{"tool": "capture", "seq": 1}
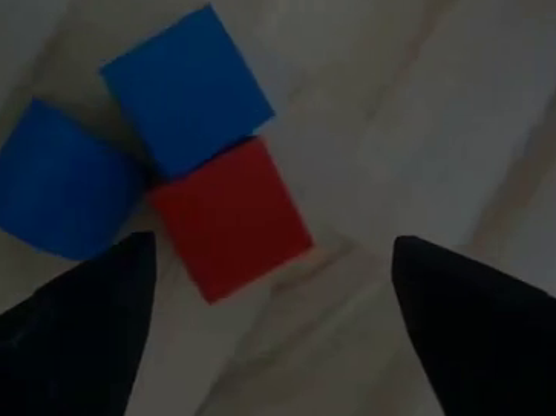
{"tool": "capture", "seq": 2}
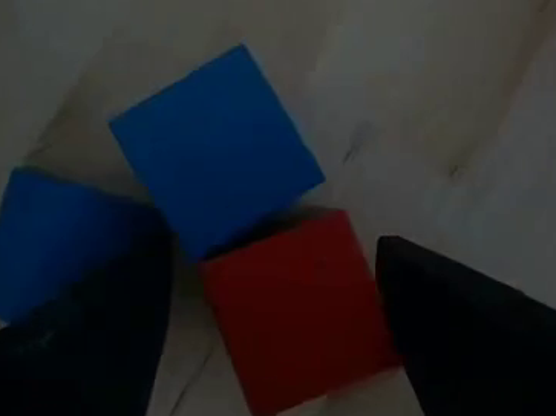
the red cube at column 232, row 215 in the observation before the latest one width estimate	3.1 cm.
